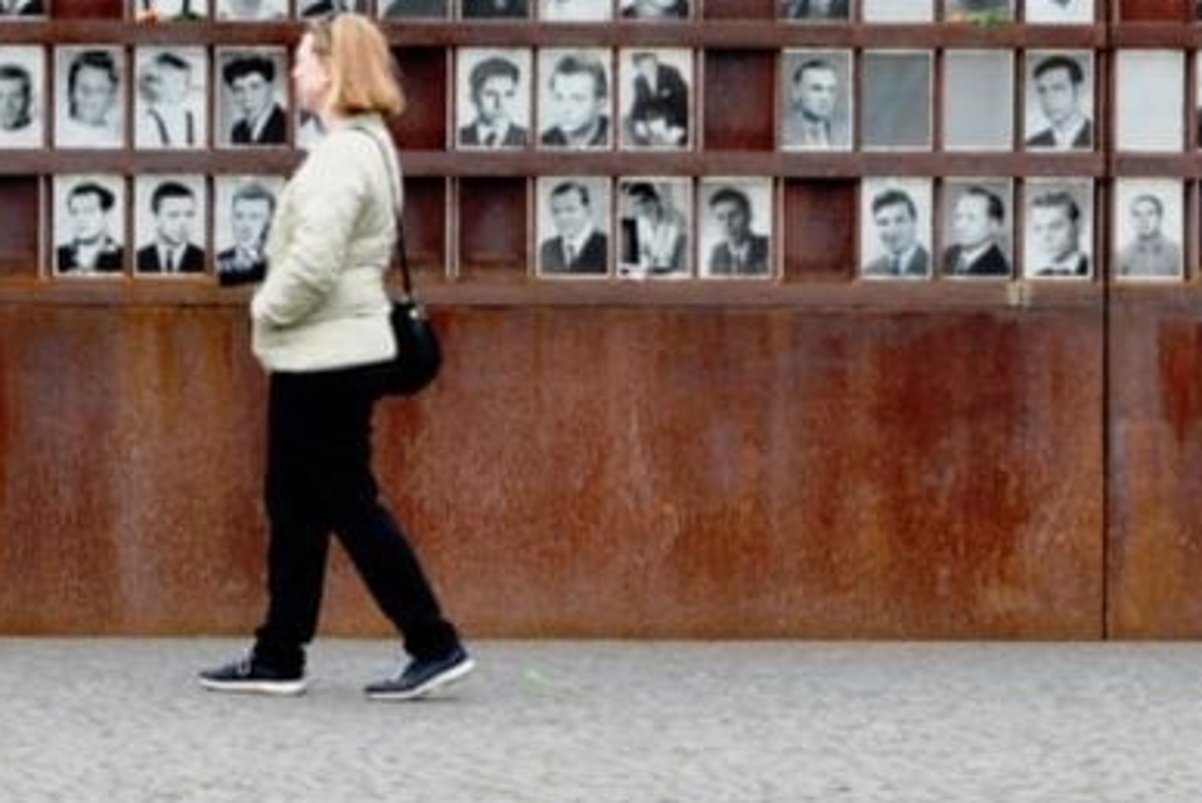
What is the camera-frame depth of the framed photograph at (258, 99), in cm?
1266.4
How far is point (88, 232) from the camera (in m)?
12.67
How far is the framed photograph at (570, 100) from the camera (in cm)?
1268.0
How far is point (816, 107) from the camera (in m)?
12.71
